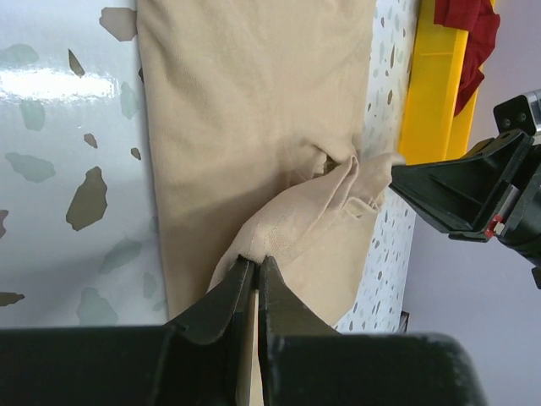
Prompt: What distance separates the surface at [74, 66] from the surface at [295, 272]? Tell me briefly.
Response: Looks like 19.5 cm.

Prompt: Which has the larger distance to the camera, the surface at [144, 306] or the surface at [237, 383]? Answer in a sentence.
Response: The surface at [144, 306] sits farther back.

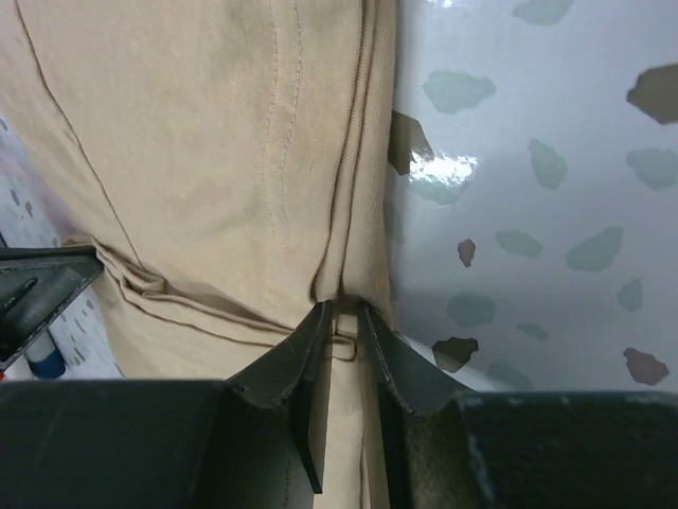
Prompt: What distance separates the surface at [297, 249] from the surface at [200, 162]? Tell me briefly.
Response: Looks like 5.4 cm.

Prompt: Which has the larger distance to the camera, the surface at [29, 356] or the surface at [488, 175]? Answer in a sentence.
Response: The surface at [29, 356] sits farther back.

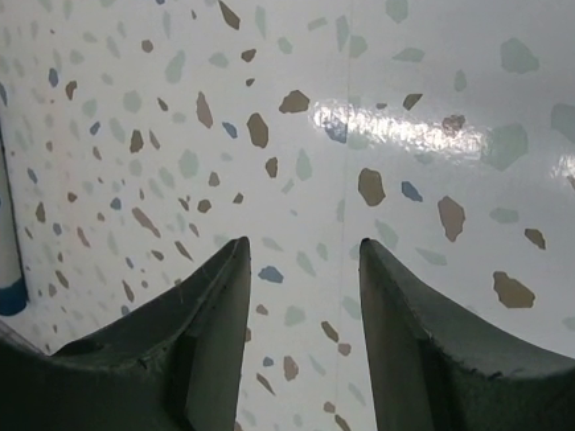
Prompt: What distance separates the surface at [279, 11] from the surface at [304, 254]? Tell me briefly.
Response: Looks like 12.8 cm.

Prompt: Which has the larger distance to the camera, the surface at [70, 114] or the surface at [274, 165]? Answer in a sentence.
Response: The surface at [70, 114] sits farther back.

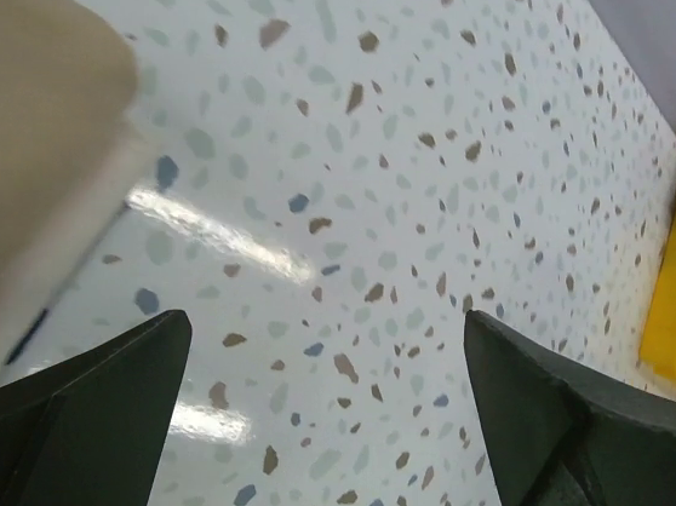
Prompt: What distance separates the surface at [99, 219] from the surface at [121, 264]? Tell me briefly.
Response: Looks like 5.0 cm.

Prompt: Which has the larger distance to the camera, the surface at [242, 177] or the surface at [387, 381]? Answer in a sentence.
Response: The surface at [387, 381] sits farther back.

